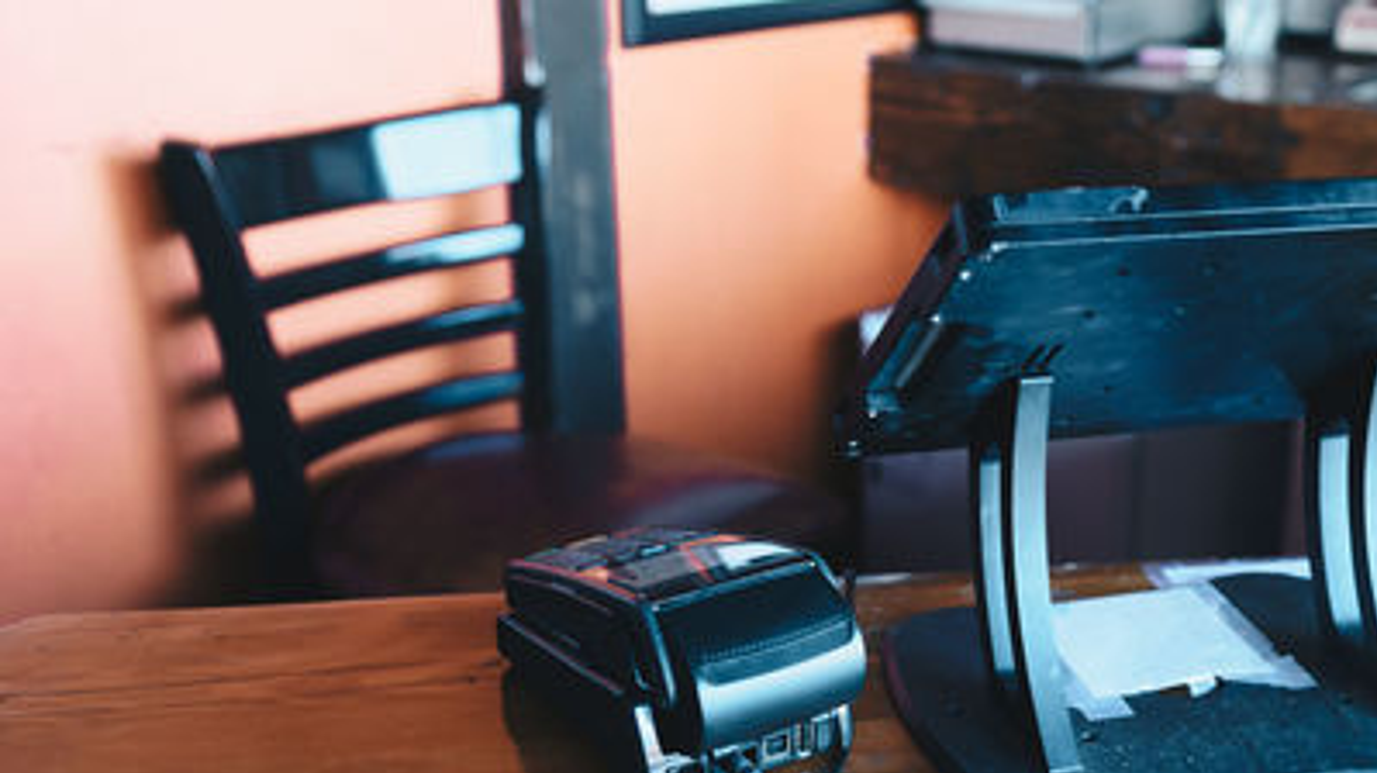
[INFO] farther from lens, the wooden chair located at [450, 474] or the stand base located at [1182, 729]: The wooden chair
